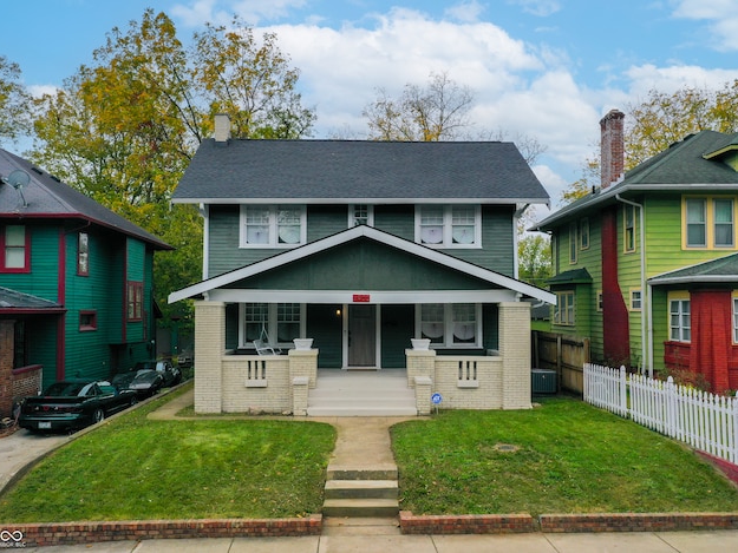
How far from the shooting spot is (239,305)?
58.1 feet

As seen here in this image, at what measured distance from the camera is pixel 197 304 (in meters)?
14.6

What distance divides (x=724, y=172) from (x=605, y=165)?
473 cm

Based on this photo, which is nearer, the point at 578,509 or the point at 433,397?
the point at 578,509

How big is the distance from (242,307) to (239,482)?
889cm

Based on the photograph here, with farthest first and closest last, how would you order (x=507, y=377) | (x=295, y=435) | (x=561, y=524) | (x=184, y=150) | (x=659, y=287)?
(x=184, y=150) → (x=659, y=287) → (x=507, y=377) → (x=295, y=435) → (x=561, y=524)

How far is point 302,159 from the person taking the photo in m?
20.6

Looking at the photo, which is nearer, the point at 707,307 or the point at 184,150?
the point at 707,307

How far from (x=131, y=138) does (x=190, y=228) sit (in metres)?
7.20

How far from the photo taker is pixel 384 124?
36941 mm

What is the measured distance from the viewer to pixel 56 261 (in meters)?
18.8

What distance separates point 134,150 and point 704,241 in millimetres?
30828

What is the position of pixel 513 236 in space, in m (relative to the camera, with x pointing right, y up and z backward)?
(4.59, 1.28, -18.15)

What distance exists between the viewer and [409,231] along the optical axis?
59.6 feet

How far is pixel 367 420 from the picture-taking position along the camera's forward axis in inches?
532

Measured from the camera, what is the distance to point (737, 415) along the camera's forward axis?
946 centimetres

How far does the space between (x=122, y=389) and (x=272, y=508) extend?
10437 mm

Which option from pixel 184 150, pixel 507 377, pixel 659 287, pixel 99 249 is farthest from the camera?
pixel 184 150

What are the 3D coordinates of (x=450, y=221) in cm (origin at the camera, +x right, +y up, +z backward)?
(259, 177, -1813)

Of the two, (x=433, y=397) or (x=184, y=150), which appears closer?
(x=433, y=397)

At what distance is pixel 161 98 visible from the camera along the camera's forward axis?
106 feet

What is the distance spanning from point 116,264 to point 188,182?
22.7 ft

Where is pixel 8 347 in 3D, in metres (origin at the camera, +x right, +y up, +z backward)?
(-9.75, -1.92, -15.38)
